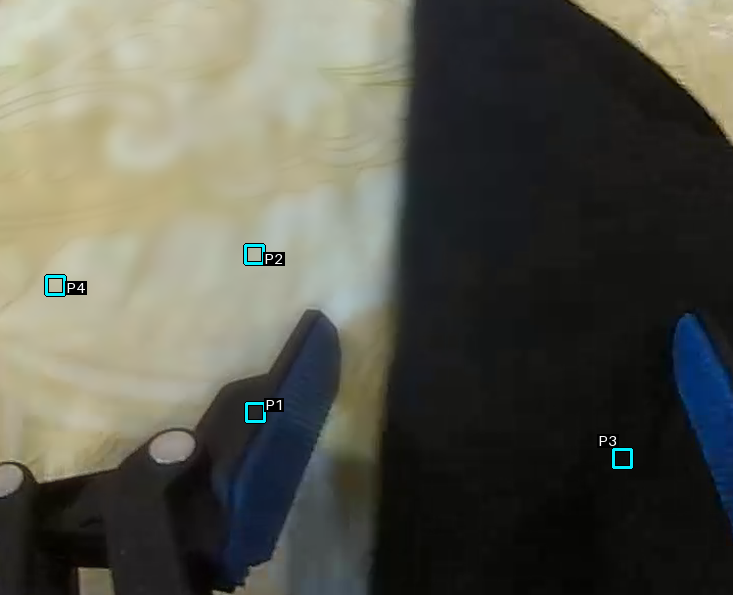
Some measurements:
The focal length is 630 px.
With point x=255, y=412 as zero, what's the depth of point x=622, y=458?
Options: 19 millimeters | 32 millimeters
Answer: 32 millimeters
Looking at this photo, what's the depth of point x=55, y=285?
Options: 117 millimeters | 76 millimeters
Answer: 117 millimeters
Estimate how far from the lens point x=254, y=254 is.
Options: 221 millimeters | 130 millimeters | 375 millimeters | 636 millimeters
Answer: 130 millimeters
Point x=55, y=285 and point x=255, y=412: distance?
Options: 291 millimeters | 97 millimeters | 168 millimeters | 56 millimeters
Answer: 56 millimeters
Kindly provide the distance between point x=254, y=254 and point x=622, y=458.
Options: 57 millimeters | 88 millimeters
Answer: 88 millimeters
